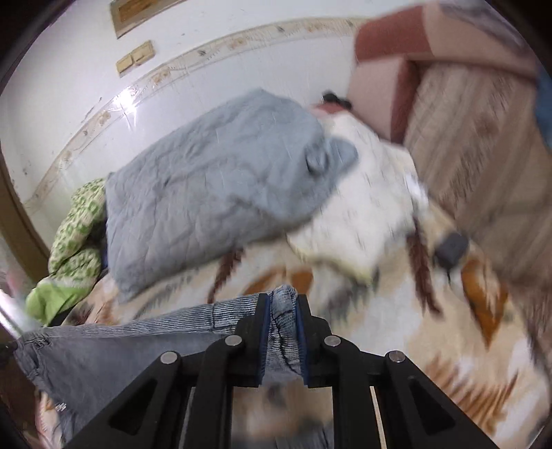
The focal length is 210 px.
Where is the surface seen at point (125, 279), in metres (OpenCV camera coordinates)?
(-0.384, 0.089, 0.423)

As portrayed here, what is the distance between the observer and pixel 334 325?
25.9 cm

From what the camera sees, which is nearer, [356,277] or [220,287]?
[356,277]

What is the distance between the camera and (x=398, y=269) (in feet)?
0.96

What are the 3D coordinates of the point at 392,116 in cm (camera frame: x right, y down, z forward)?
(31.9, -35.8, 46.0)

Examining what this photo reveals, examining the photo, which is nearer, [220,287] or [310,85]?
[220,287]

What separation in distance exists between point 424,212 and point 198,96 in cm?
80.6

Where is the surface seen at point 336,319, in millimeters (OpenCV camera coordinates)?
(77, 101, 264)

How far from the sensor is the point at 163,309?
1.265 ft

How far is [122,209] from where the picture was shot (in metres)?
0.45

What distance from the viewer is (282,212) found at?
0.36 metres

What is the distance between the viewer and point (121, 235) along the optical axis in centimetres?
42.1

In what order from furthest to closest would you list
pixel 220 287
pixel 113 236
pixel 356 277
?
pixel 113 236
pixel 220 287
pixel 356 277

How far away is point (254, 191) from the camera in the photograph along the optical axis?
0.35m

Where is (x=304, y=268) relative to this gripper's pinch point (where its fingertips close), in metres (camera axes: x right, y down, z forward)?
(0.043, 0.006, 0.236)

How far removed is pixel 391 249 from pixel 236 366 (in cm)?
33.2

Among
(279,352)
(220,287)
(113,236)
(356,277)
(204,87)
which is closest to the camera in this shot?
(279,352)

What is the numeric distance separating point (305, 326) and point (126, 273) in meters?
0.51

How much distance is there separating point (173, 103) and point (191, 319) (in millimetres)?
823

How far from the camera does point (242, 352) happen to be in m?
0.07

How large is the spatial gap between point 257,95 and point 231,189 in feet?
0.89

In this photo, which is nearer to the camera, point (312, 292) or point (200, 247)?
point (312, 292)

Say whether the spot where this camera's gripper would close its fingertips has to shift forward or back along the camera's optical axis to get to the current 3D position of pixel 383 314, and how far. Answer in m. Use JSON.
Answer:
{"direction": "forward", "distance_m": 0.121}

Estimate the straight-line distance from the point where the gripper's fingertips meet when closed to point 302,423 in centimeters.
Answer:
16.6

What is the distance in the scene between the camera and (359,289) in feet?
0.95

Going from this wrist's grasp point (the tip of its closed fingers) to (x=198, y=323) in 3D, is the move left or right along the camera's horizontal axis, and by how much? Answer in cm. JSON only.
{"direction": "left", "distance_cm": 5.3}

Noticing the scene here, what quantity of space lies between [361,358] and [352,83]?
0.90 meters
